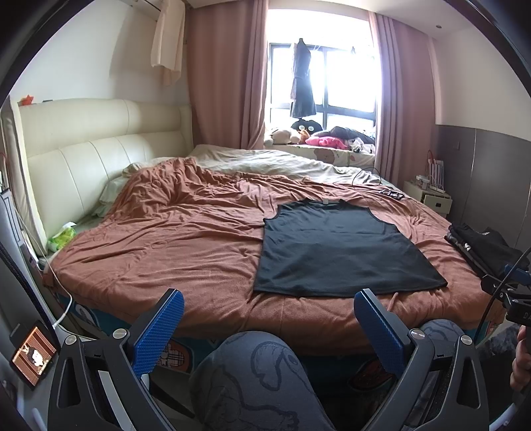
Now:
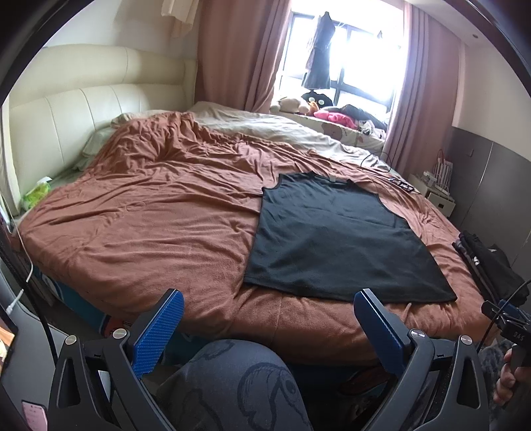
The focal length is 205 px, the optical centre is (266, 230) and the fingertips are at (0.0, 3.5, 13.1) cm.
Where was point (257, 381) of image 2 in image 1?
[265, 353]
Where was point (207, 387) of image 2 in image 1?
[229, 361]
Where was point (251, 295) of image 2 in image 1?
[259, 299]
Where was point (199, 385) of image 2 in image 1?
[223, 361]
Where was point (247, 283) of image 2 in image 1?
[256, 291]
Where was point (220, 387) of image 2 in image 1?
[238, 359]
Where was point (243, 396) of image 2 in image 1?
[255, 363]
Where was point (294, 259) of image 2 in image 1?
[293, 271]
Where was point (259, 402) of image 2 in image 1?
[267, 367]
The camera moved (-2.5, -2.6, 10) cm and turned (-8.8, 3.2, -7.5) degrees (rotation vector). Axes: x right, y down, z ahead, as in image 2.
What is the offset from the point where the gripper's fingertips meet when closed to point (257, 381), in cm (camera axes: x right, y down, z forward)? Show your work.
Match in image 1: (265, 353)
Lens distortion: too large to triangulate
Depth by eye ≈ 16.5 cm
Right of the camera ≈ -0.9 cm
Down from the camera ≈ 15.2 cm
From the fingertips = (right, down, depth) − fingertips = (-0.9, 15.2, 16.5) − (0.0, 3.5, 13.1) = (-0.9, 11.7, 3.4) cm
If I closed now, would that point be between the fingertips? no
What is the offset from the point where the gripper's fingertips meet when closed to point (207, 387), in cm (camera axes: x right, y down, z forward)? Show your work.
Match in image 1: (229, 361)
Lens distortion: too large to triangulate
Depth by eye ≈ 15.3 cm
Right of the camera ≈ -5.9 cm
Down from the camera ≈ 15.7 cm
From the fingertips = (right, down, depth) − fingertips = (-5.9, 15.7, 15.3) − (0.0, 3.5, 13.1) = (-5.9, 12.2, 2.2) cm
If I closed now, would that point be between the fingertips? no
